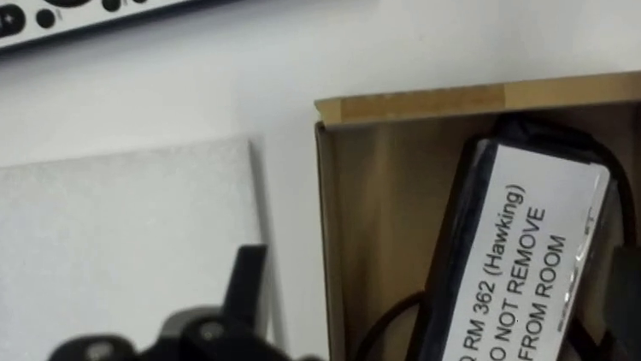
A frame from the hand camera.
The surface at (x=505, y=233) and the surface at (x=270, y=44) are four inches apart.
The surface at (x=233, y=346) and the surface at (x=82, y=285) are seven inches apart.
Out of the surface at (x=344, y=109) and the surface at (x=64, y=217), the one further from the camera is the surface at (x=64, y=217).
